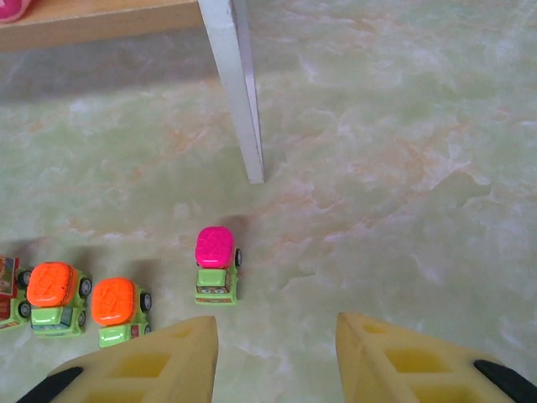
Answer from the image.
**Question:** Where's the orange-topped car near (59, 291) relative to the claw, left or right?
Options: left | right
**Answer:** left

**Question:** How much up-down offset separates the shelf leg from the TCP's approach line in the tool frame?
Options: 0.085 m down | 0.085 m up
**Answer:** 0.085 m up

**Question:** Follow the gripper's pointing line: does it get within 0.042 m of the pink-topped car near (219, 259)?
Options: Yes | No
**Answer:** No

**Question:** Relative to the hand, does the shelf leg fall on the left or right?
Options: right | left
**Answer:** left

**Question:** I need the approach-axis distance from the fingertips to the pink-topped car near (219, 259).
Options: 0.194 m | 0.113 m
**Answer:** 0.113 m

**Question:** Estimate how much forward motion is left before the fingertips draw level with the orange-topped car near (59, 291).
Options: 0.054 m | 0.188 m | 0.029 m | 0.101 m
**Answer:** 0.101 m

